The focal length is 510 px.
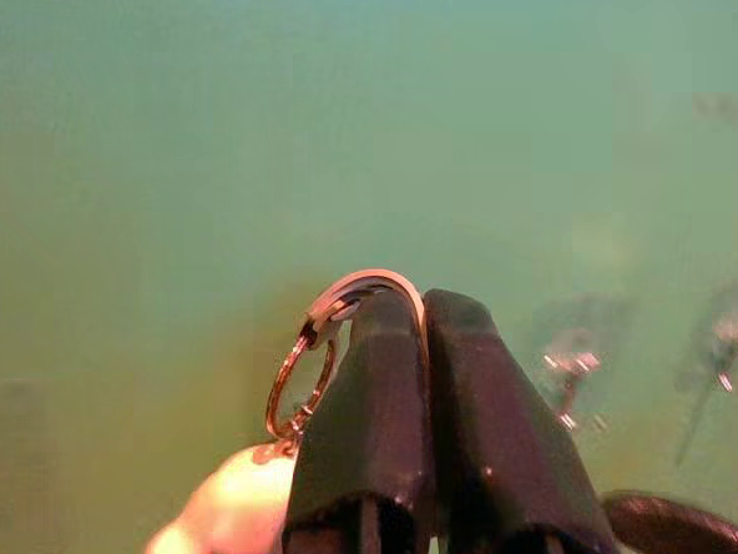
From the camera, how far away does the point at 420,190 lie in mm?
136

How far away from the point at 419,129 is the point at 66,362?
0.102m

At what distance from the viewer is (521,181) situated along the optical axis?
0.148 m

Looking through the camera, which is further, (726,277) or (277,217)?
(726,277)

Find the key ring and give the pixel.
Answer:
(349, 291)

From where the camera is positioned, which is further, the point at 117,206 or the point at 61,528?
the point at 61,528

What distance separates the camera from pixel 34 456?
12.8 centimetres

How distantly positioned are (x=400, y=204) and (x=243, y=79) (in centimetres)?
5.0

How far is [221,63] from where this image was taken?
107mm

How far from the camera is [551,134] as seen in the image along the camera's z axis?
0.145 meters

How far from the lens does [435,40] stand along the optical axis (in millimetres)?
121

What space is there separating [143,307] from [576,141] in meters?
0.128

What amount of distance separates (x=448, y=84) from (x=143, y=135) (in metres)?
0.073

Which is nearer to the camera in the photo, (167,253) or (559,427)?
(559,427)

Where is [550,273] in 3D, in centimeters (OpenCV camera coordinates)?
(6.1, -0.1, 16.9)

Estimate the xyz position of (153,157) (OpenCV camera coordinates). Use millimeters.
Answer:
(-46, -26, 109)

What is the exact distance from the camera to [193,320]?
0.416ft

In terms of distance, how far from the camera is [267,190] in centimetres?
12.1
